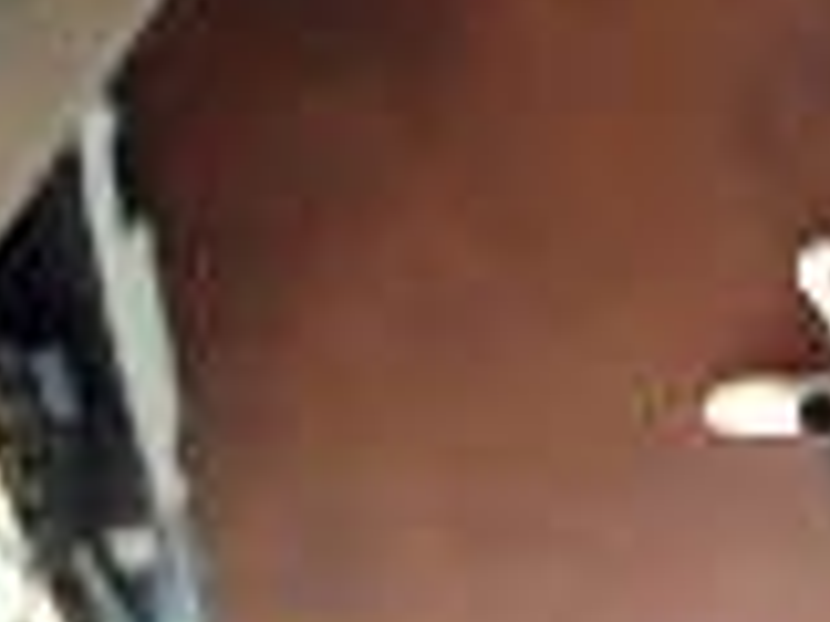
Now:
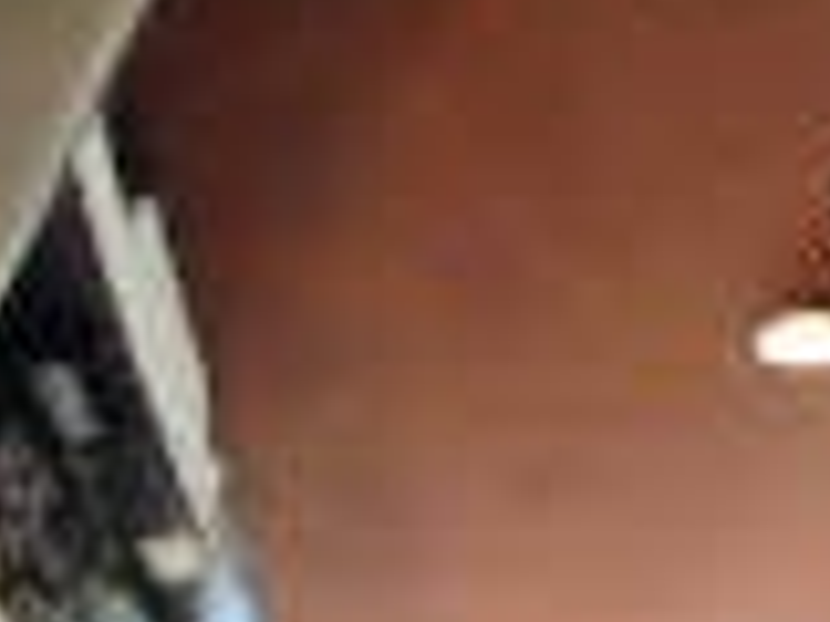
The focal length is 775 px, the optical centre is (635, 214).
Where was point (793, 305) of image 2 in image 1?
[742, 375]
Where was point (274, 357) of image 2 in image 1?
[248, 403]
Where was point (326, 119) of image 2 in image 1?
[311, 168]
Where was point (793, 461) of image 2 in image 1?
[745, 534]
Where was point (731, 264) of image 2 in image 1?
[685, 334]
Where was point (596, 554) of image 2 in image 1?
[550, 611]
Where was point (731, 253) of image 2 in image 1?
[685, 324]
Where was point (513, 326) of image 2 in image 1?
[474, 375]
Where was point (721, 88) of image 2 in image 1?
[676, 161]
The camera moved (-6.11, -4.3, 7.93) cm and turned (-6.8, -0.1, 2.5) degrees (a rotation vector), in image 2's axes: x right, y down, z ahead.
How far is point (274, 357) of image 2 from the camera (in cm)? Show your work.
In image 1: (248, 403)
Lens distortion: too large to triangulate
Depth by eye ≈ 96.1 cm
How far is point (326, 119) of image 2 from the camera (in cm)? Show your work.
In image 1: (311, 168)
Lens distortion: too large to triangulate
Depth by eye ≈ 85.5 cm
